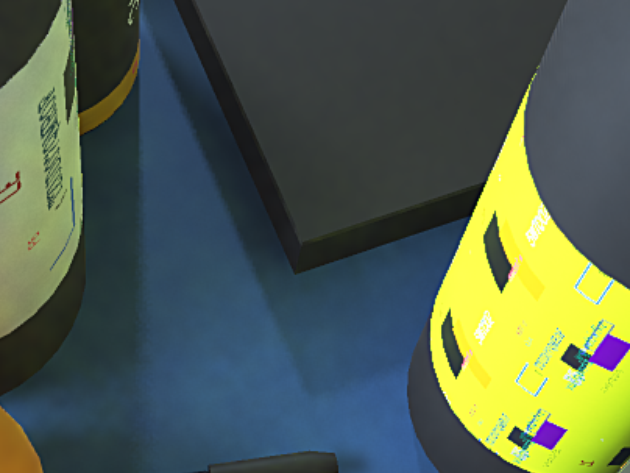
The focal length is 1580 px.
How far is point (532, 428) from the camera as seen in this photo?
1.274 feet

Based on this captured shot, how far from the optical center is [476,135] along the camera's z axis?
0.476 meters

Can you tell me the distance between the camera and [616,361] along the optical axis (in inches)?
13.41

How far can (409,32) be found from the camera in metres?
0.490

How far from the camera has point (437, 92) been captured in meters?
0.481

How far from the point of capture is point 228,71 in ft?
1.563

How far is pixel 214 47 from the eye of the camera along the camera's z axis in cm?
48.0
